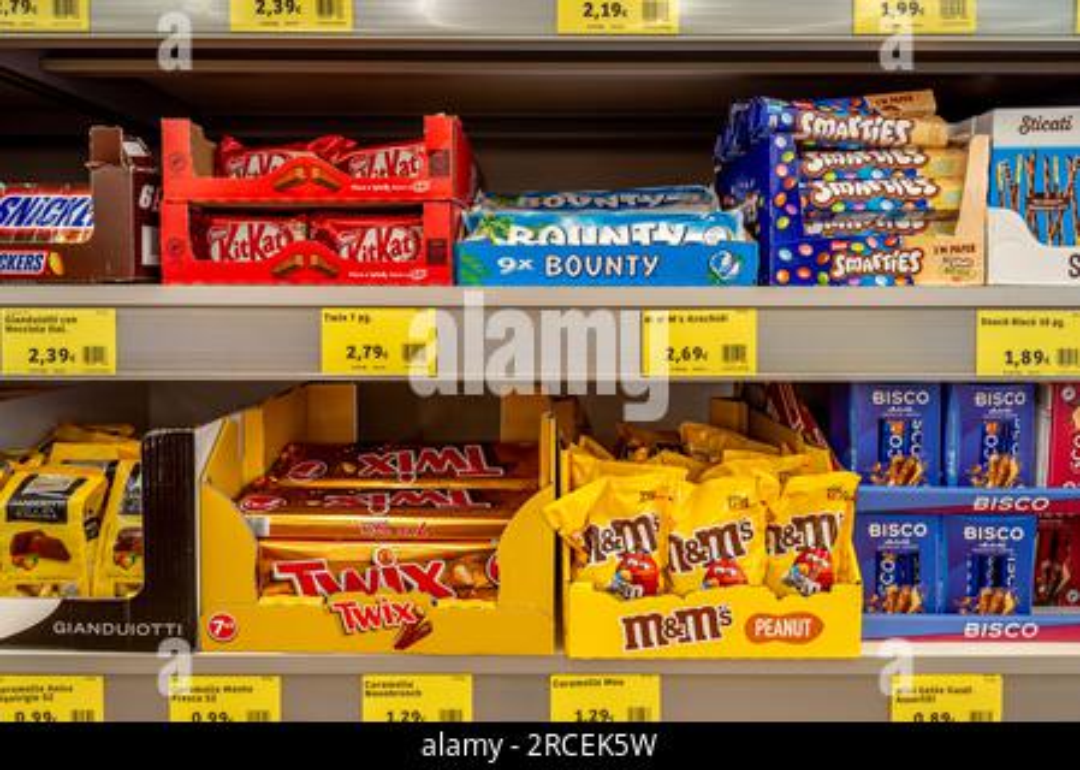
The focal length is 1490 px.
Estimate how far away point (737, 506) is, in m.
0.94
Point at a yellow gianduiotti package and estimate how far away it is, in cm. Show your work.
Position in the image: (121, 537)
Edges: (114, 597), (128, 460)
Apparent size = √((128 - 114)² + (597 - 460)²) = 138 px
Real size ≈ 9.2 cm
Distance from the camera = focal length × real size / apparent size = 1490 × 9.2 / 138 = 99.3 cm
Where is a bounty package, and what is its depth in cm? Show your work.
Position in the image: (604, 239)
Edges: (460, 241), (756, 246)
Apparent size = √((756 - 460)² + (246 - 241)²) = 296 px
Real size ≈ 18.7 cm
Distance from the camera = focal length × real size / apparent size = 1490 × 18.7 / 296 = 94.1 cm
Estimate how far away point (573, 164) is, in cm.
125.6
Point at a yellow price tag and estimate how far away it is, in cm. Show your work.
Position in the image: (698, 342)
Edges: (643, 345), (756, 342)
Apparent size = √((756 - 643)² + (345 - 342)²) = 113 px
Real size ≈ 7.0 cm
Distance from the camera = focal length × real size / apparent size = 1490 × 7.0 / 113 = 92.3 cm
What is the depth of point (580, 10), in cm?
90.8
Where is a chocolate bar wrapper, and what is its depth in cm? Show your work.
Position in the image: (407, 465)
Edges: (270, 470), (537, 465)
Apparent size = √((537 - 270)² + (470 - 465)²) = 267 px
Real size ≈ 19.3 cm
Distance from the camera = focal length × real size / apparent size = 1490 × 19.3 / 267 = 107.7 cm
